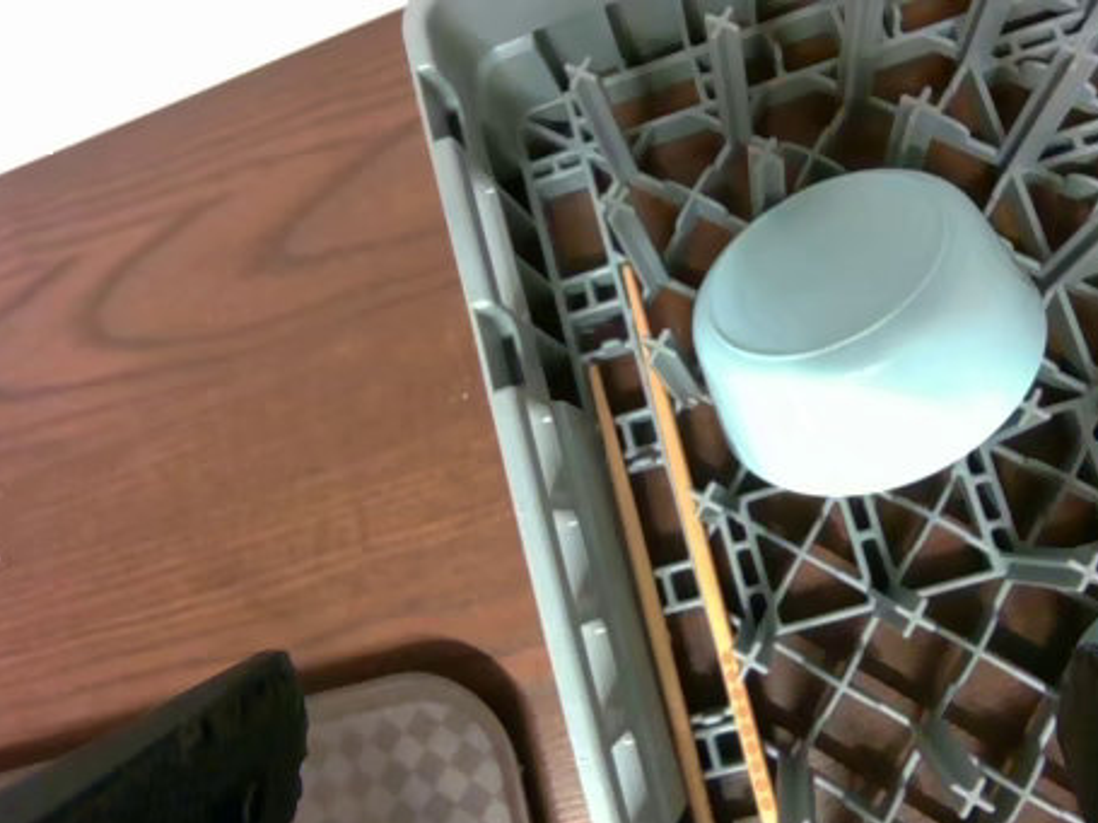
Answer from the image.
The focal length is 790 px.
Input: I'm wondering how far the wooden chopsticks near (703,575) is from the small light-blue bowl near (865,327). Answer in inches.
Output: Around 5.2 inches
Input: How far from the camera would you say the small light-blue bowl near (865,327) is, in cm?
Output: Around 22.7 centimetres
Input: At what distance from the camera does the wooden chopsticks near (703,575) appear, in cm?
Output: Around 31.7 centimetres
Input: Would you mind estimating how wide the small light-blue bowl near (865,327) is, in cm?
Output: Around 10.2 centimetres
